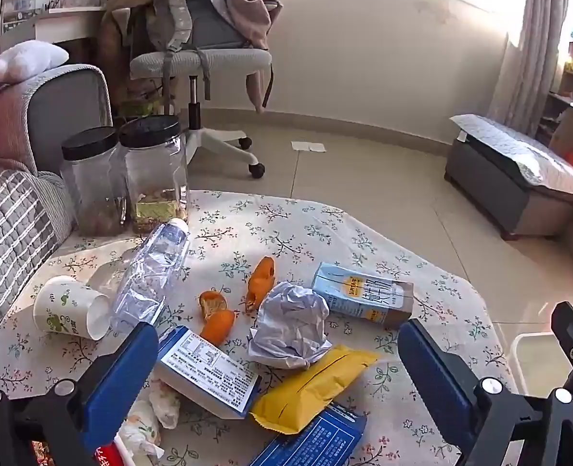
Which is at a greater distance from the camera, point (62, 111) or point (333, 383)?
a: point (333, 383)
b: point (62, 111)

b

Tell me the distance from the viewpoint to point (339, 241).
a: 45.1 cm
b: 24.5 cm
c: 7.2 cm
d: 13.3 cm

a

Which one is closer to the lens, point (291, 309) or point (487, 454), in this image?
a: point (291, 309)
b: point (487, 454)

b

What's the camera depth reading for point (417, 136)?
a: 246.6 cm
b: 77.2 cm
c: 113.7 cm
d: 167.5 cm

d

